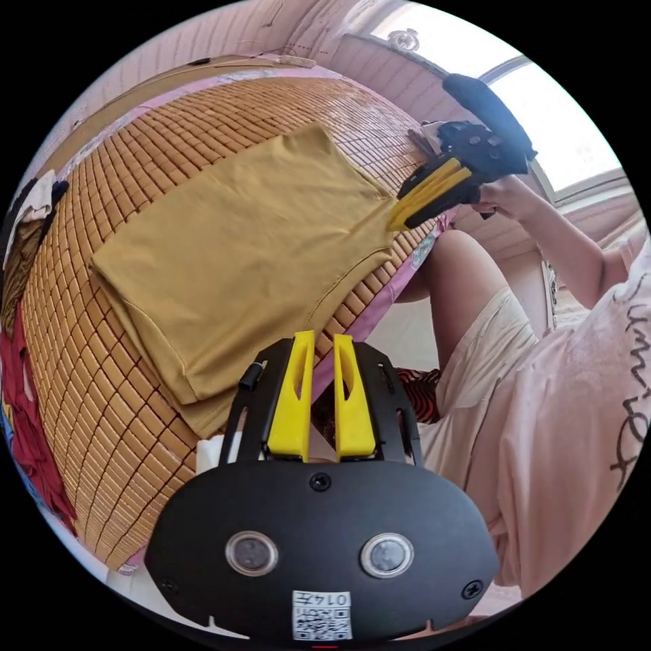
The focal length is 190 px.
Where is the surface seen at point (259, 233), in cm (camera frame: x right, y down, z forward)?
(-8.6, -12.2, 21.0)

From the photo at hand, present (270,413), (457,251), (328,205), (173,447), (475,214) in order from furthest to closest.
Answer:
(475,214), (457,251), (328,205), (173,447), (270,413)

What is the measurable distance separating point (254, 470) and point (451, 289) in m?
0.40

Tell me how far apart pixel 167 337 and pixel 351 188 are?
1.127ft

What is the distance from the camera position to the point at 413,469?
4.8 cm

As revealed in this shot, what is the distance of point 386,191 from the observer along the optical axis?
29.8cm

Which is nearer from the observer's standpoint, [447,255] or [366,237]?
[366,237]

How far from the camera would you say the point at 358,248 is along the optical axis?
0.26 m

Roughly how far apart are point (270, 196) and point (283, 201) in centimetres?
1.9

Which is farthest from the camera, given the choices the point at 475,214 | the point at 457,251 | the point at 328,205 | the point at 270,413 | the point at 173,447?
the point at 475,214

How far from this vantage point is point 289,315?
0.703 ft

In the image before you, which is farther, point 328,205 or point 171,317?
point 328,205

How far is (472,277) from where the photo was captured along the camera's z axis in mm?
292

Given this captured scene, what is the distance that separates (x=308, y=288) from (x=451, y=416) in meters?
0.27

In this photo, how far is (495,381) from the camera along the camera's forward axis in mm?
191

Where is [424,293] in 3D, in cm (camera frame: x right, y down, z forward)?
(25.8, -10.2, 46.8)

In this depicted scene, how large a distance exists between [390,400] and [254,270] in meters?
0.20

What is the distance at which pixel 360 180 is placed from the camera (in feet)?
0.92

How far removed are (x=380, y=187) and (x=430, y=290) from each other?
0.24 metres

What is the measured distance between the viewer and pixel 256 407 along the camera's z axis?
72mm

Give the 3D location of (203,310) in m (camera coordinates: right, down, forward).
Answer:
(-0.135, -0.023, 0.180)

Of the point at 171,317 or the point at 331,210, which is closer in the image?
the point at 171,317

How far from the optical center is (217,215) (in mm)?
191
